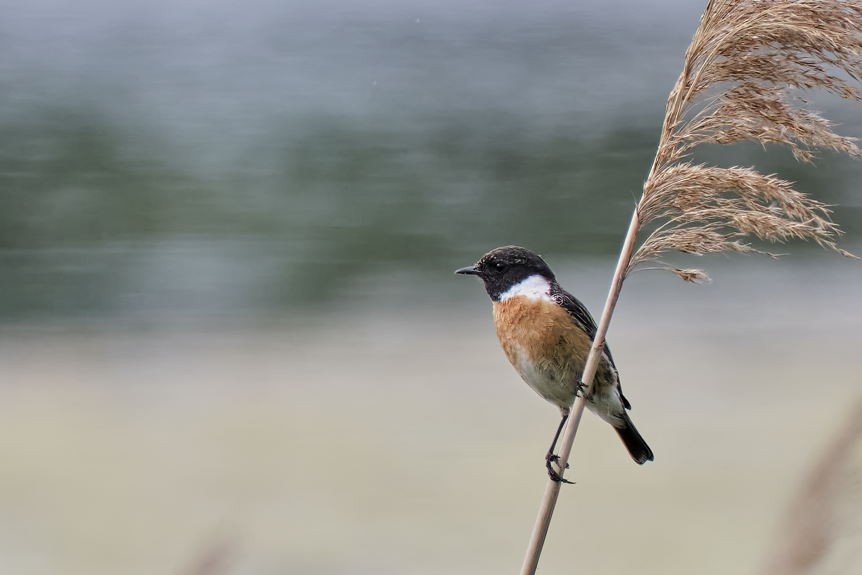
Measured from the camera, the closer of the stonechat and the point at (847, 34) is the point at (847, 34).
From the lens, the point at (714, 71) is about 33.0cm away.
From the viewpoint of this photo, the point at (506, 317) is 41.9cm away.
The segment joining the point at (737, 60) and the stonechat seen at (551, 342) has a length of 14.6cm.
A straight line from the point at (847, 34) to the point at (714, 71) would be 4.5cm long.
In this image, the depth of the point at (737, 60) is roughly 32.9cm.
